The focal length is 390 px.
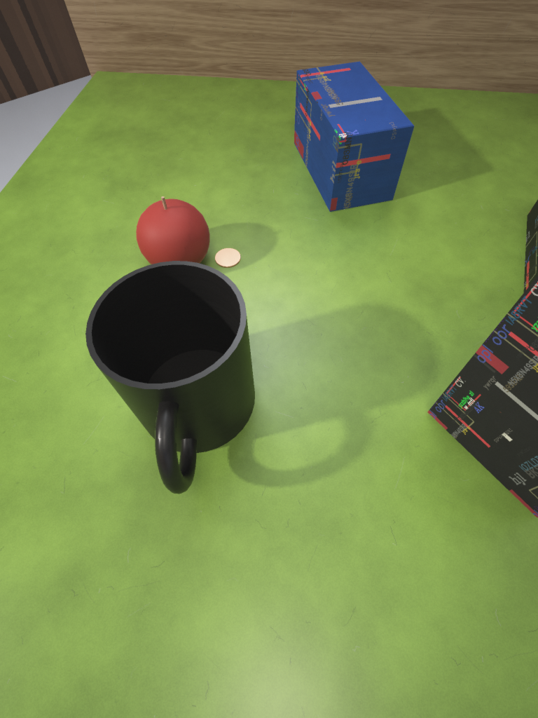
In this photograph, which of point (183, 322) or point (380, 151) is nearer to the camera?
point (183, 322)

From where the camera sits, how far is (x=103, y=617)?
214 millimetres

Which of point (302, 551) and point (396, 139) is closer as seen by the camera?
point (302, 551)

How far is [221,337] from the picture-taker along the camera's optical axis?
278 millimetres

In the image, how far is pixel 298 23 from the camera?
475 millimetres

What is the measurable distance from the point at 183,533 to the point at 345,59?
575mm

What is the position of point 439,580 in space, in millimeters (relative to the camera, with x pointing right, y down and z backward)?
(96, 125, -220)

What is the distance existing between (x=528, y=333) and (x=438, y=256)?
0.654 ft

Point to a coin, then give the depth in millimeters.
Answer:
[228,258], 353 millimeters

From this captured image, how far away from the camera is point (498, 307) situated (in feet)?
1.05

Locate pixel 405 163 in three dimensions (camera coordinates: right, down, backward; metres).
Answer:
(0.150, -0.213, -0.427)

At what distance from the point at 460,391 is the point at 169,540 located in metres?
0.20

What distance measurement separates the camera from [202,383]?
18.9cm

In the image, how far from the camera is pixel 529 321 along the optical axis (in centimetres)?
17.1

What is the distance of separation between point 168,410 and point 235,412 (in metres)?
0.06

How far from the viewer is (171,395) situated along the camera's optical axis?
18.8cm

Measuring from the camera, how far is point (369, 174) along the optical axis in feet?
1.19

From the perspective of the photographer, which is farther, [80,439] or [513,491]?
[80,439]
